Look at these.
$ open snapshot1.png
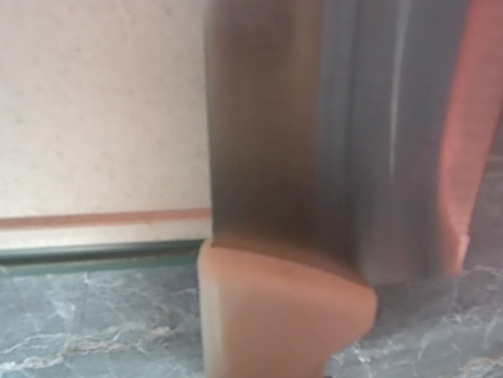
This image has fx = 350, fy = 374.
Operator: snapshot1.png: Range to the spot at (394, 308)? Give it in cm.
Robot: 10.0 centimetres
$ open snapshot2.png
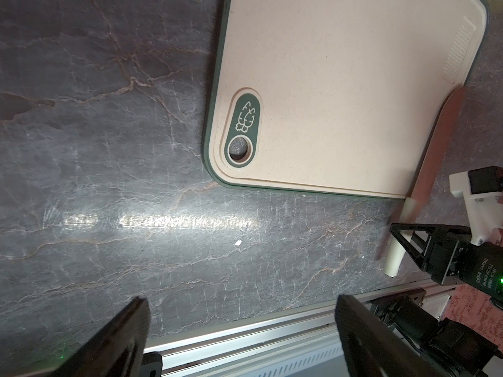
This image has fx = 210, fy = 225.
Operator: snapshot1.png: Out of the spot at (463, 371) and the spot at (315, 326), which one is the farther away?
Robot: the spot at (463, 371)
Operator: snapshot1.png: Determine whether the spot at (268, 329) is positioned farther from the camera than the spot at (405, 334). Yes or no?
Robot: no
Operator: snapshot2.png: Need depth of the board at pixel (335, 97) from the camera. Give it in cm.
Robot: 24.1 centimetres
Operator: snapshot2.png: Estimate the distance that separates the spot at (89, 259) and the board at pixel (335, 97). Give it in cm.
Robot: 28.9 centimetres
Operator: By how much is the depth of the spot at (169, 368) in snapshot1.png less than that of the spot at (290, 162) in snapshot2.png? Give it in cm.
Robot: 13.5 centimetres
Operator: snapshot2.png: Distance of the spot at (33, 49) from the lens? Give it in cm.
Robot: 13.0 centimetres
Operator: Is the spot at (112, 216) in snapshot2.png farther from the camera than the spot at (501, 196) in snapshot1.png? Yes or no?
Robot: yes
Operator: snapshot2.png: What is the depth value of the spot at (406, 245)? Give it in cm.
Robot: 34.0 centimetres
